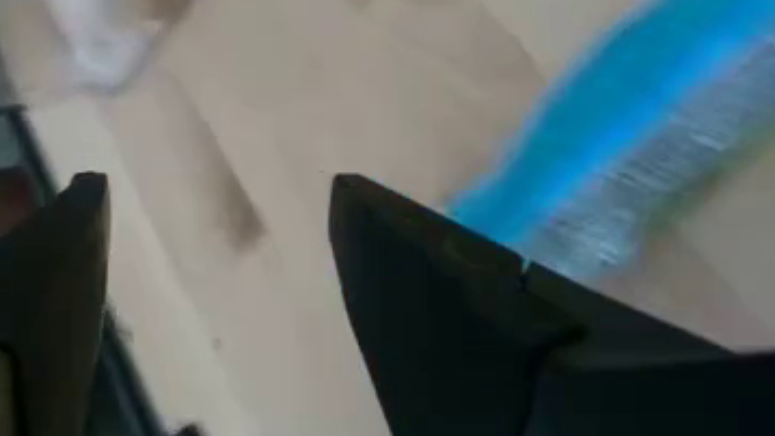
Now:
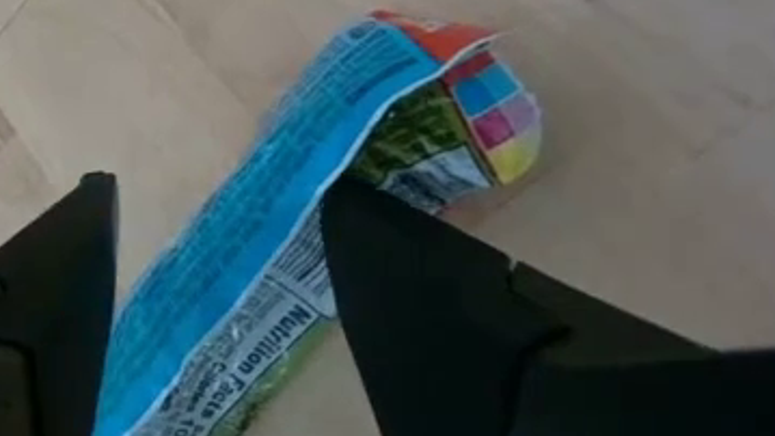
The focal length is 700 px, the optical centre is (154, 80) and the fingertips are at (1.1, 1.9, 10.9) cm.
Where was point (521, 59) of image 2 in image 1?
out of view
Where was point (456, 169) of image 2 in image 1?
out of view
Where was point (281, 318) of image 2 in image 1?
[774, 83]
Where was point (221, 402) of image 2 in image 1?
[681, 171]
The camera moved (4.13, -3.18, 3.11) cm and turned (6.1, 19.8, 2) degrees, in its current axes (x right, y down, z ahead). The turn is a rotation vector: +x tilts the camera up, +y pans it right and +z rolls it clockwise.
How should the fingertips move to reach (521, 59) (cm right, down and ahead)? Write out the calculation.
Match in image 1: out of view, so can't triangulate
Depth by eye ≈ 11.8 cm
Right of the camera = (x - centre x) · depth / focal length = (521 - 154) · 11.8 / 700 = 6.2 cm
Down from the camera = (y - centre y) · depth / focal length = (59 - 80) · 11.8 / 700 = -0.4 cm
From the fingertips = (right, down, depth) - fingertips = (6.2, -0.4, 11.8) - (1.1, 1.9, 10.9) = (5.1, -2.3, 0.9) cm
Between the fingers? no
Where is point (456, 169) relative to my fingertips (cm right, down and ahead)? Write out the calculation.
Match in image 1: out of view, so can't triangulate
Depth by eye ≈ 10.9 cm
Right of the camera = (x - centre x) · depth / focal length = (456 - 154) · 10.9 / 700 = 4.7 cm
Down from the camera = (y - centre y) · depth / focal length = (169 - 80) · 10.9 / 700 = 1.4 cm
From the fingertips = (right, down, depth) - fingertips = (4.7, 1.4, 10.9) - (1.1, 1.9, 10.9) = (3.6, -0.5, 0.0) cm
Between the fingers? maybe
